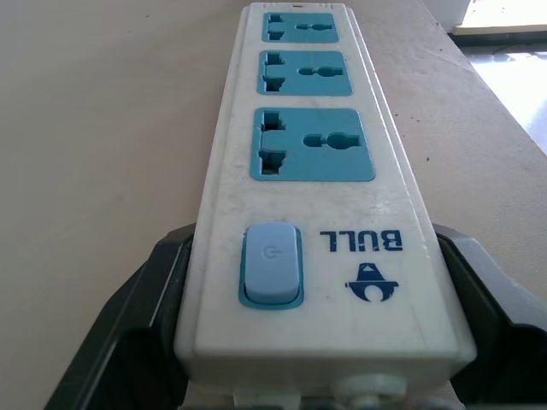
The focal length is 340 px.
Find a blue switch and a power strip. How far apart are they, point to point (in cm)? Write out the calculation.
Blue switch: at (270, 284), depth ≈ 6.5 cm
Power strip: at (320, 294), depth ≈ 6.6 cm
Offset across the image ≈ 1.0 cm
Depth offset = 6.6 − 6.5 = 0.1 cm
Distance = √(offset across the image² + depth offset²) = √(1.0² + 0.1²) = 1.0 cm
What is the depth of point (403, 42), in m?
0.21
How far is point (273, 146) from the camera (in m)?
0.09
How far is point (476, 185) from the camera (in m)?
0.13
